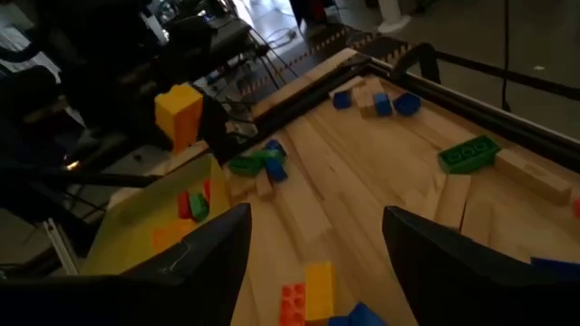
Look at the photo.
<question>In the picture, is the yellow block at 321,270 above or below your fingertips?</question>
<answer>below</answer>
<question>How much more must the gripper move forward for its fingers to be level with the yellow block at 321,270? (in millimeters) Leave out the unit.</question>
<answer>181</answer>
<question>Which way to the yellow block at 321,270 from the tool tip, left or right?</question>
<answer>right</answer>
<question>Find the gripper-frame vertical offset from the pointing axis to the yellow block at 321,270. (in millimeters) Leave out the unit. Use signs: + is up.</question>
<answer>-181</answer>
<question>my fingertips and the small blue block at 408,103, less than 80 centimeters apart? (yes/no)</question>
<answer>yes</answer>
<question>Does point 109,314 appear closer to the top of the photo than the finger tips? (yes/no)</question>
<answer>no</answer>
